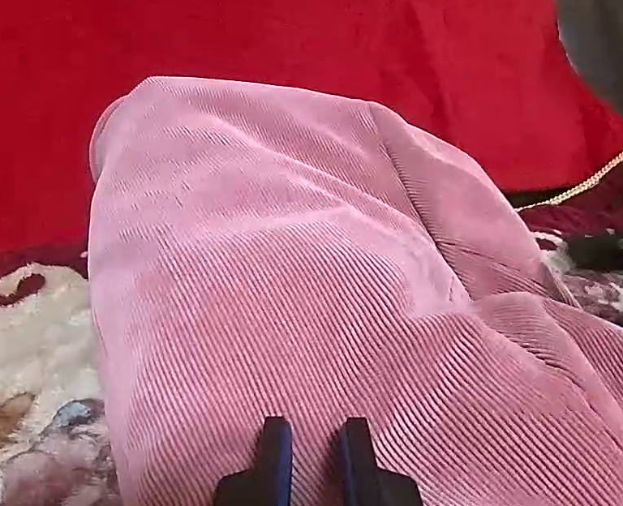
Q1. need distance the spot at (118,18) to the surface at (520,460)
(Unit: m) Answer in a sentence.
A1. Measured point to point, the spot at (118,18) and the surface at (520,460) are 0.467 m apart.

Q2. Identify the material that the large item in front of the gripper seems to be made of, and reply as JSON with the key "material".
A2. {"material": "corduroy fabric"}

Q3. If I'm looking through this camera, how far away is the pink corduroy garment at (312,268) in m? Answer in a sentence.
A3. Relative to the camera, the pink corduroy garment at (312,268) sits at a depth of 0.153 m.

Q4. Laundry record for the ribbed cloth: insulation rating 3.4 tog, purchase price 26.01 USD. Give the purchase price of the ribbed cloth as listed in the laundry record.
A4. 26.01 USD

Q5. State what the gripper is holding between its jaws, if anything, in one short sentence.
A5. The gripper's jaws are open and don't appear to be holding anything.

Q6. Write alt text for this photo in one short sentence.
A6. An open black gripper points at a rumpled pink corduroy cloth lying against a red background.

Q7. Is the camera more than 0.8 m away from the spot at (118,18)? Write 1 for yes and 0 for no.
A7. 0

